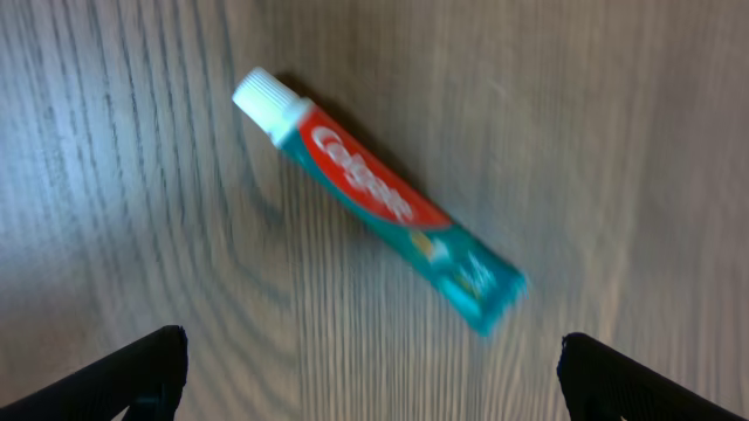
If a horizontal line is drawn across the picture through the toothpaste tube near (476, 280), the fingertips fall below it.
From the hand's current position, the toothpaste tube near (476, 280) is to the right.
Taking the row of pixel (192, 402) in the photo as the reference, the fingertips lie above it.
